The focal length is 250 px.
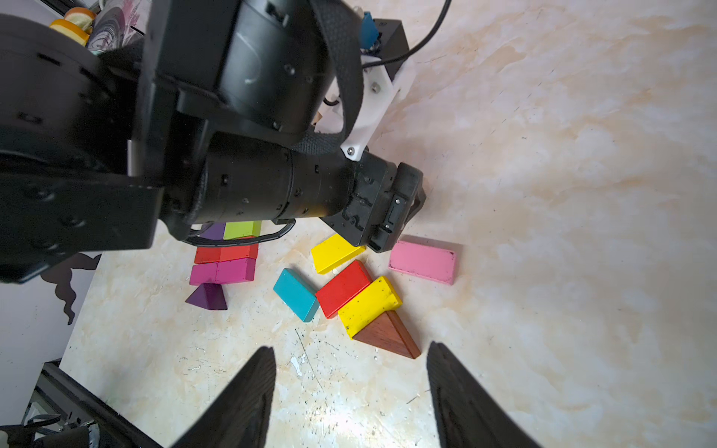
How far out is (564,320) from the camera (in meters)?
0.197

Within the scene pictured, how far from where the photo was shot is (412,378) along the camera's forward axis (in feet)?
0.759

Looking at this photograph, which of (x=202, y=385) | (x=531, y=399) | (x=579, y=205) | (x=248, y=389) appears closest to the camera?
(x=248, y=389)

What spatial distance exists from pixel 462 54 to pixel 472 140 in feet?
0.379

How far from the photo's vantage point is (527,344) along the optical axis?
20.3 cm

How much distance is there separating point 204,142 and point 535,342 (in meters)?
0.261

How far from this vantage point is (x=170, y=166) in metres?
0.104

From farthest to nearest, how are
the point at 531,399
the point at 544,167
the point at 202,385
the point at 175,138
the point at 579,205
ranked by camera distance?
the point at 202,385 → the point at 544,167 → the point at 579,205 → the point at 531,399 → the point at 175,138

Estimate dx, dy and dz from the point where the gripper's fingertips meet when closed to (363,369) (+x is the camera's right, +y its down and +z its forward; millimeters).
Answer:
(14, 94, 157)

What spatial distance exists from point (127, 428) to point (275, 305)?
0.313 meters

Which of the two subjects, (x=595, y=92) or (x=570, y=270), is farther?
(x=595, y=92)

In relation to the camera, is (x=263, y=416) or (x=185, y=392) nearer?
(x=263, y=416)

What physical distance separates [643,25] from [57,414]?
98.3 centimetres

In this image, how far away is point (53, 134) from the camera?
3.02 inches

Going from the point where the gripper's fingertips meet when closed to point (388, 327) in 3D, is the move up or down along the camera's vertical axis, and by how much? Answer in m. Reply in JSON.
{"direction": "down", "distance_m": 0.043}

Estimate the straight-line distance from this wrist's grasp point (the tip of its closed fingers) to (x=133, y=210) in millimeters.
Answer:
98

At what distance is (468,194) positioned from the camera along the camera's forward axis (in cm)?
25.9

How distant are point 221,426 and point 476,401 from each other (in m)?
0.064

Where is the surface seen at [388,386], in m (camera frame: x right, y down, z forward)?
(0.037, 0.151, 0.238)

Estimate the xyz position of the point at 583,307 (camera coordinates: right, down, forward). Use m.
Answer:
(0.182, 0.067, 0.195)

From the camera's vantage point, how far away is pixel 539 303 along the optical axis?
20.7 cm

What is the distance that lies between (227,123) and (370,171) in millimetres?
115

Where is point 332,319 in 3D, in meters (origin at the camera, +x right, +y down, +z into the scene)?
(-0.019, 0.109, 0.283)

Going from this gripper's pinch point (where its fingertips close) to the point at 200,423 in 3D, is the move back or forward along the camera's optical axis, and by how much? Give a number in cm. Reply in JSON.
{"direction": "back", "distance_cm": 3.4}

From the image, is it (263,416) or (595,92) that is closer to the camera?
(263,416)

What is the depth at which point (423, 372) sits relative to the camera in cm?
22.9

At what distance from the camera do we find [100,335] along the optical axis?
489mm
